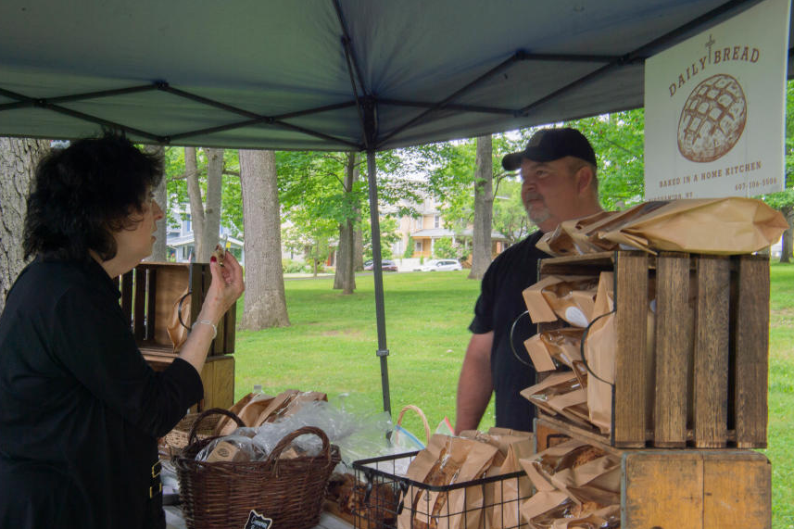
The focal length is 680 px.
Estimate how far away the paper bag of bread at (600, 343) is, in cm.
109.4
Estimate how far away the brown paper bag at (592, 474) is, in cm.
118.4
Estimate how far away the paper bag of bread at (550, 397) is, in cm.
125.4
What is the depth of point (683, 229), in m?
1.044
